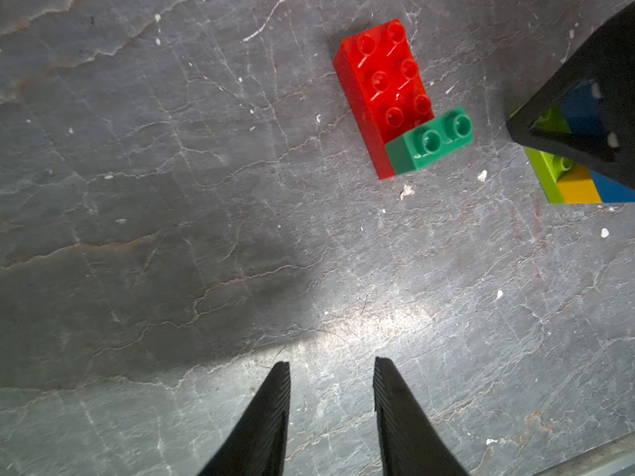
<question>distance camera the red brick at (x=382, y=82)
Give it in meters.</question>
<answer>0.120</answer>
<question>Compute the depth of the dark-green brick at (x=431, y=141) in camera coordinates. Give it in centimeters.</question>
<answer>10.6</answer>
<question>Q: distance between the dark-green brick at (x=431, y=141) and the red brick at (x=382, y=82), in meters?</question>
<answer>0.038</answer>
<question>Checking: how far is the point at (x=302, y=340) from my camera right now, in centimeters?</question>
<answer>14.4</answer>
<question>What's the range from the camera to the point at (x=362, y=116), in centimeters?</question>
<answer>13.2</answer>
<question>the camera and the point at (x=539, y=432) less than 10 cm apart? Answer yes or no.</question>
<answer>no</answer>
